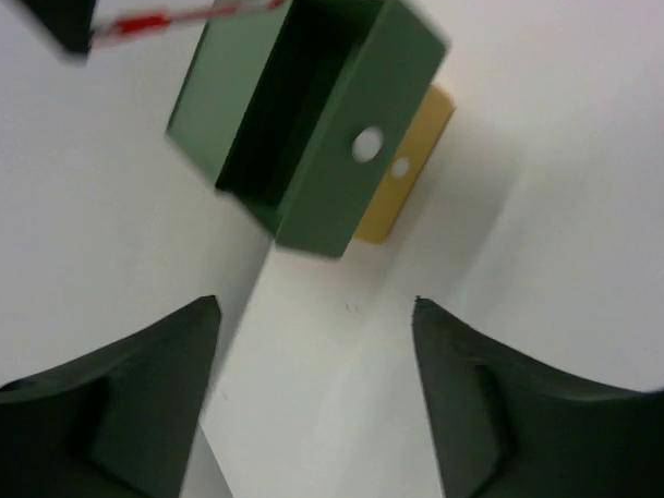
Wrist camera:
Length of the straight line joining the spot at [642, 124] and the spot at [2, 48] (metres)? Answer in JSON.
Answer:
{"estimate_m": 0.665}
Length of the straight line joining the spot at [606, 303] and the spot at [445, 218] (metres)? Answer in JSON.
Answer:
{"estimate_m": 0.173}
Length of the straight line joining the spot at [656, 90] and the spot at [297, 234] (metres)? Answer in JSON.
Answer:
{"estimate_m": 0.299}
Depth reading at the spot at [445, 218] (metres)? Answer in JSON.
Answer:
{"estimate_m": 0.450}
Say which is more distant from the camera: the spot at [642, 124] or the spot at [453, 49]. Answer in JSON.
Answer:
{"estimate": "spot at [453, 49]"}
please estimate depth for the spot at [656, 90]
Use metres. Answer in JSON.
Answer:
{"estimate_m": 0.328}
